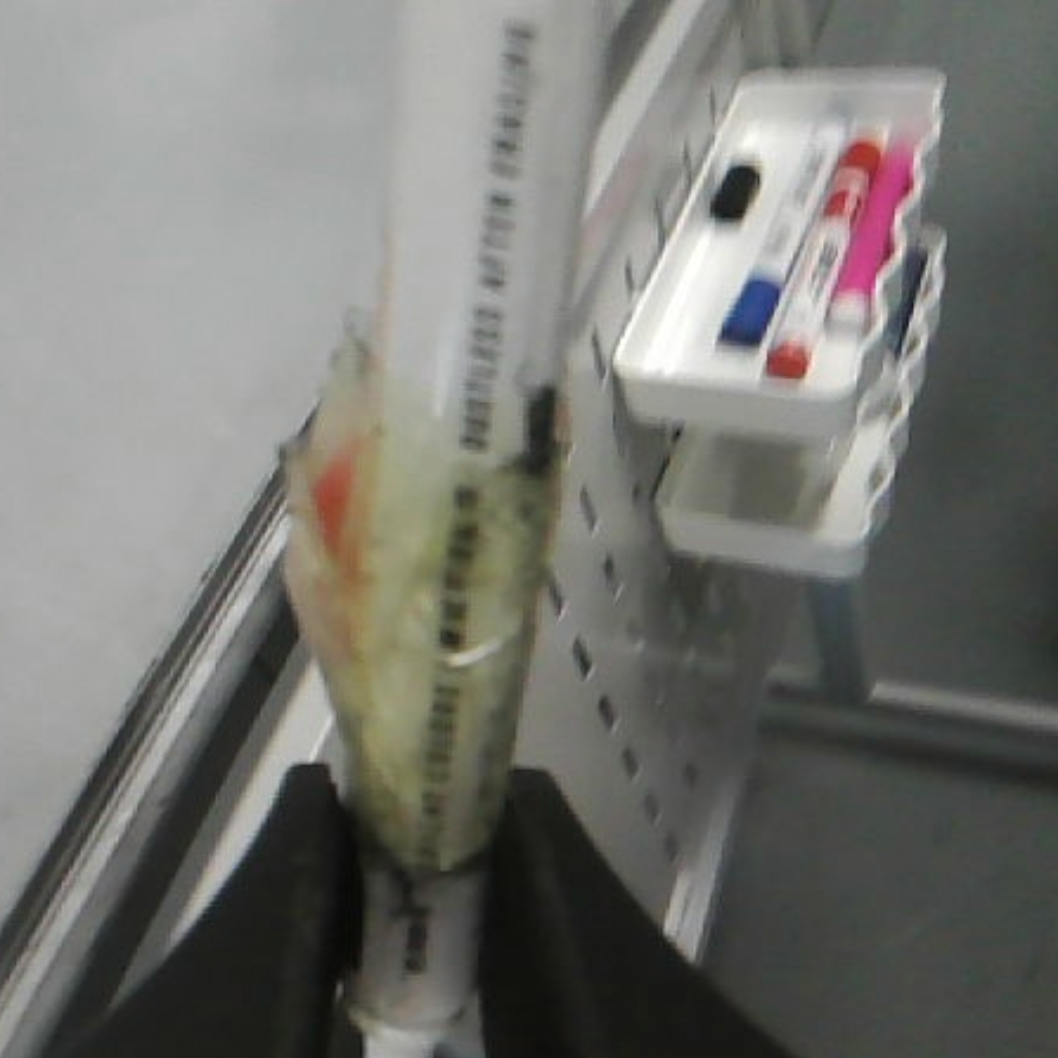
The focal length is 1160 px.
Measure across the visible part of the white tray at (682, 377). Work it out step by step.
Real size: about 9.3 cm
Edges: (683, 218), (898, 274)
Size in pixels = sqrt((898 - 683)^2 + (274 - 218)^2) = 222 px
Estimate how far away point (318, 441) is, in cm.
10.2
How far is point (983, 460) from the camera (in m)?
1.224
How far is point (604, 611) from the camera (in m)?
0.454
